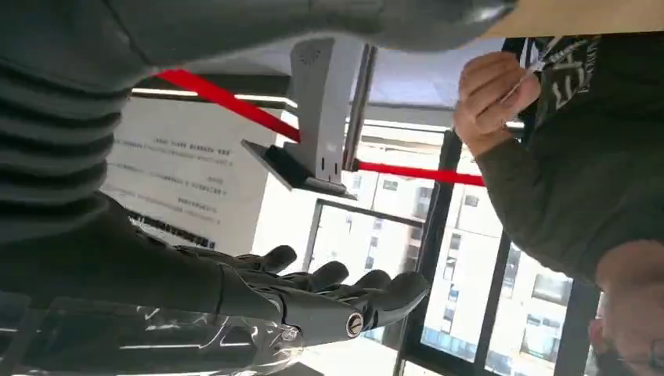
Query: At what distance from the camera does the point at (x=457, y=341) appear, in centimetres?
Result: 325.5
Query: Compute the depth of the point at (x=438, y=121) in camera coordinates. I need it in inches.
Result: 132.4
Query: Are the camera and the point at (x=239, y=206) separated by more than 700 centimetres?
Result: no
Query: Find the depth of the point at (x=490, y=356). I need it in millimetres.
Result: 3118
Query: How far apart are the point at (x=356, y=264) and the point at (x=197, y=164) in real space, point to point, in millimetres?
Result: 2053
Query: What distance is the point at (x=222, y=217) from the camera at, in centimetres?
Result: 335.3
